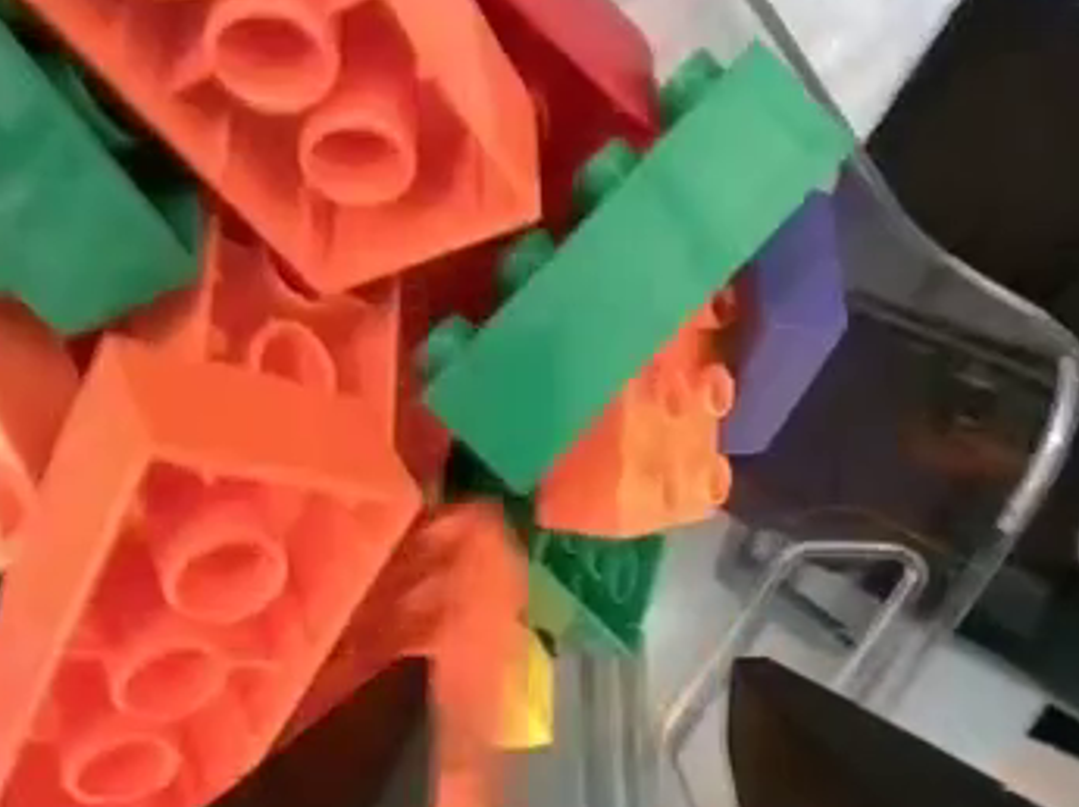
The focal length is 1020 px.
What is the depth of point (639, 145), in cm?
13.9
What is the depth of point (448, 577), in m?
0.167
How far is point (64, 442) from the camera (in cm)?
10.7
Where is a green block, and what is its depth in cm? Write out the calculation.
Location: (526, 376)
Edges: (454, 433), (799, 84)
Apparent size = sqrt((799 - 454)^2 + (433 - 84)^2) = 491 px
Real size ≈ 6.4 cm
Distance = focal length * real size / apparent size = 1020 * 6.4 / 491 = 13.3 cm
